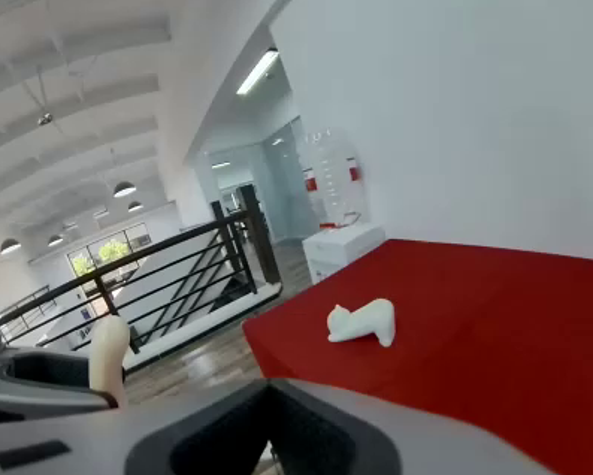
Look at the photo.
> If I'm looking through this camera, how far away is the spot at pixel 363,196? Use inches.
44.5 inches
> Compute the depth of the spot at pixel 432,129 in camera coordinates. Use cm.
76.8 centimetres
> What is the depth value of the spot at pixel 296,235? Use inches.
210.3 inches
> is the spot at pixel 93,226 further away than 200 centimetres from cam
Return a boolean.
True
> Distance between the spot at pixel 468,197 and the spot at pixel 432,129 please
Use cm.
27.9 centimetres
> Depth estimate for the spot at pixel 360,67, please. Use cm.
87.4 centimetres
